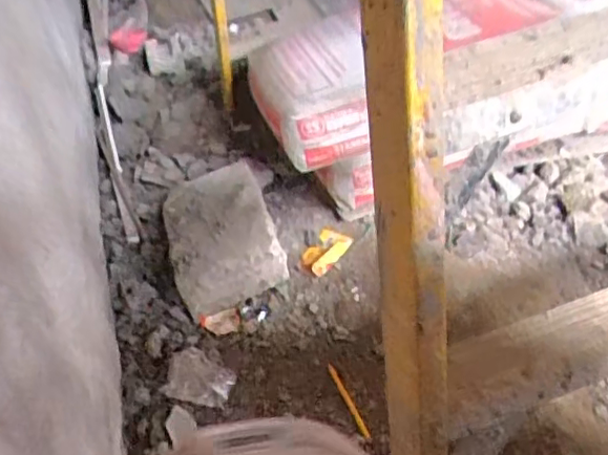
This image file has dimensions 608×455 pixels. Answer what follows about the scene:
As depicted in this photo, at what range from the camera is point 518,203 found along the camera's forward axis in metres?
1.18

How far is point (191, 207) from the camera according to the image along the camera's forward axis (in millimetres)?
1189

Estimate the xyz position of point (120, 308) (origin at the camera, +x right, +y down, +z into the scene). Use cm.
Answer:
(-32.8, 14.5, 111.1)

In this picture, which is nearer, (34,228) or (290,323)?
(34,228)

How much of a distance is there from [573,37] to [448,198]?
0.16 m

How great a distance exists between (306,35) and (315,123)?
0.23 m

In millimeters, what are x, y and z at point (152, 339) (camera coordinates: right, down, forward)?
(-260, 192, 1067)

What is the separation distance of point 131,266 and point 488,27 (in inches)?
30.33

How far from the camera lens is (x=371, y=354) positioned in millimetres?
978

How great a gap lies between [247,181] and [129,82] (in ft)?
1.98

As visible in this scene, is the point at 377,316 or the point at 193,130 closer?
the point at 377,316

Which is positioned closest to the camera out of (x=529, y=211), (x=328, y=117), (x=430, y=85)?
(x=430, y=85)

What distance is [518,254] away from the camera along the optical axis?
1066mm

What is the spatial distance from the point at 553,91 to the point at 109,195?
1.03 meters

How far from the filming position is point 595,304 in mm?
677

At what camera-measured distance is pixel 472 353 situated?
2.100 ft

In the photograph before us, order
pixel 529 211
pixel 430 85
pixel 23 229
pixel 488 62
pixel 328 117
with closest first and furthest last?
pixel 430 85, pixel 488 62, pixel 23 229, pixel 328 117, pixel 529 211

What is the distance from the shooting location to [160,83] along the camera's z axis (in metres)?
1.67

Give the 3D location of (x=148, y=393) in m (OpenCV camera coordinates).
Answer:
(-0.248, 0.266, 0.986)

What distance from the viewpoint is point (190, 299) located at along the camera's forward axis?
1105 millimetres

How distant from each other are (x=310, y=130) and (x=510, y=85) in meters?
0.57

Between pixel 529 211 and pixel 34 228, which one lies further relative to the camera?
pixel 529 211

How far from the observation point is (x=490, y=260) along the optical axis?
1.05 meters
